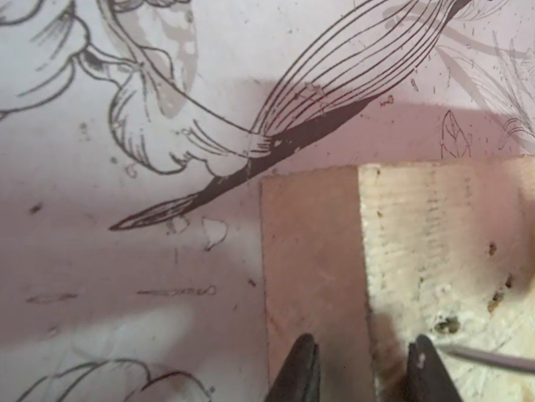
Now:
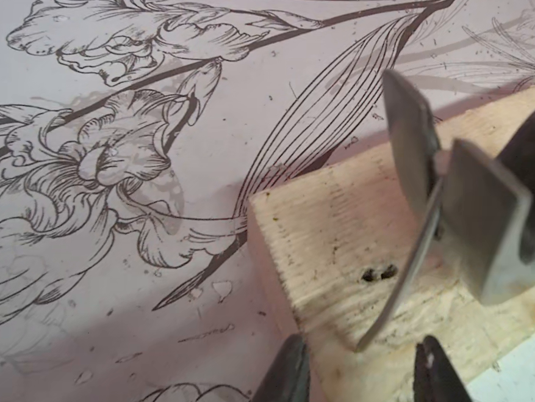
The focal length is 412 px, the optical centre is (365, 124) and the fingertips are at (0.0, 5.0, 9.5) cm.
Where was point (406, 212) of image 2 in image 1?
[478, 256]
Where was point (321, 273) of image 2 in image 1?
[406, 310]
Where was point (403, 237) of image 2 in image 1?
[470, 286]
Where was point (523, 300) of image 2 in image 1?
[522, 384]
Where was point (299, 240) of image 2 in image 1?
[395, 255]
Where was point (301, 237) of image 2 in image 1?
[397, 252]
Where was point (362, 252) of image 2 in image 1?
[439, 292]
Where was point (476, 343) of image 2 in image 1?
out of view
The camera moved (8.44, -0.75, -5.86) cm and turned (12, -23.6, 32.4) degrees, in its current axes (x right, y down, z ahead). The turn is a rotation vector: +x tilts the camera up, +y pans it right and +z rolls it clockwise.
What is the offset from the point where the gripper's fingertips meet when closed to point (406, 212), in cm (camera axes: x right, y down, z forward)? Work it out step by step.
Same point in image 1: (478, 256)
Lens distortion: small
Without the rotation = (478, 256) rotated by (-12, 23.6, -32.4) degrees = (824, 235)
Disparity in x = 824 − 406 = 418 px
Pixels from centre = 824 − 365 = 459 px
Depth = (focal length × move right − pixels from centre × move ahead) ÷ disparity = (412 × 8.44 − 459 × (-5.86)) ÷ 418 = (3477.28 − (-2689.74)) ÷ 418 = 6167.02 ÷ 418 = 14.8 cm
Right of the camera ≈ 1.5 cm
Down from the camera ≈ 3.0 cm
From the fingertips = (right, down, depth) − fingertips = (1.5, 3.0, 14.8) − (0.0, 5.0, 9.5) = (1.5, -2.0, 5.3) cm
Would closing now pinch that exact spot? no
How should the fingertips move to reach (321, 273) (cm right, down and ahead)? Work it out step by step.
Same point in image 1: (406, 310)
Lens distortion: small
Without the rotation = (406, 310) rotated by (-12, 23.6, -32.4) degrees = (774, 348)
Disparity in x = 774 − 321 = 453 px
Pixels from centre = 774 − 365 = 409 px
Depth = (focal length × move right − pixels from centre × move ahead) ÷ disparity = (412 × 8.44 − 409 × (-5.86)) ÷ 453 = (3477.28 − (-2396.74)) ÷ 453 = 5874.02 ÷ 453 = 13.0 cm
Right of the camera ≈ -1.4 cm
Down from the camera ≈ 4.4 cm
From the fingertips = (right, down, depth) − fingertips = (-1.4, 4.4, 13.0) − (0.0, 5.0, 9.5) = (-1.4, -0.6, 3.5) cm
Would closing now pinch that exact spot? no
